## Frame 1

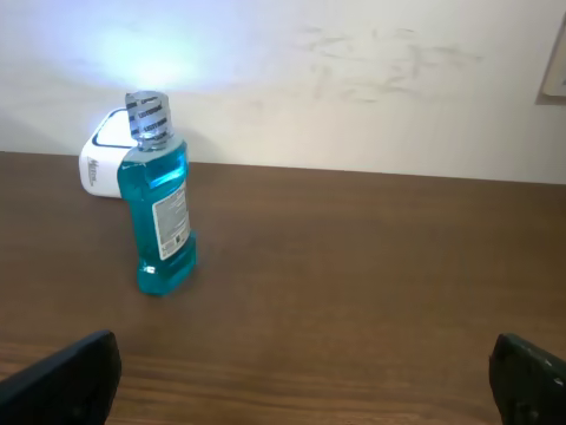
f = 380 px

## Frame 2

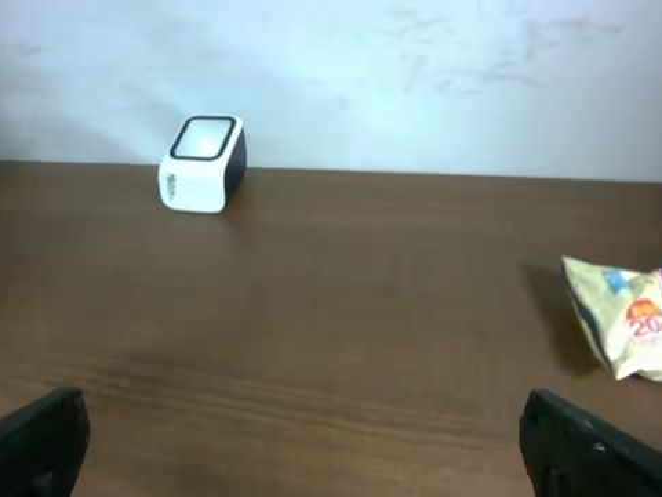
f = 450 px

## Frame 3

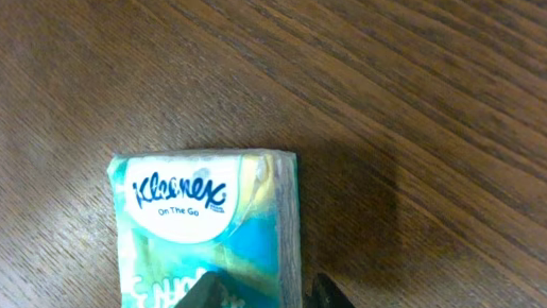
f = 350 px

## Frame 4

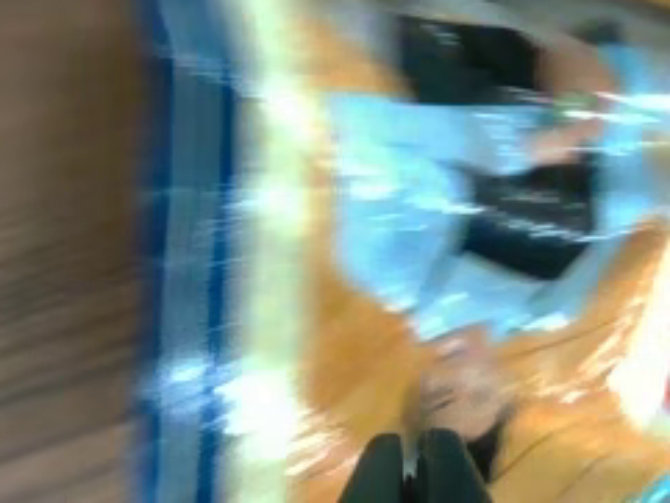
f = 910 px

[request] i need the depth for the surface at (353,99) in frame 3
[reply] 10 cm
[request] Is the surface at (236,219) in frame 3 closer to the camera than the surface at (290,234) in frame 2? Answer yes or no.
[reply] yes
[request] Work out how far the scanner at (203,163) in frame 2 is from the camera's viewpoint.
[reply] 55 cm
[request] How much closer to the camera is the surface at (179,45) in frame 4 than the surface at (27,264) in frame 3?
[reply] 3 cm
